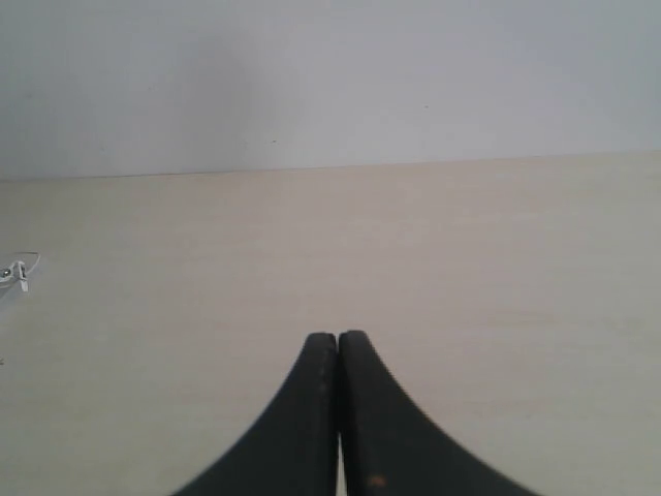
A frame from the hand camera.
deeper object, point (408, 467) vs point (130, 86)	point (130, 86)
deeper object, point (79, 110) vs point (376, 421)	point (79, 110)
deeper object, point (540, 417) vs point (60, 186)	point (60, 186)
Distance (point (621, 306), point (408, 467)) (cm)	42
point (621, 306) camera range (cm)	42
range point (79, 110) to point (376, 421) (cm)	71
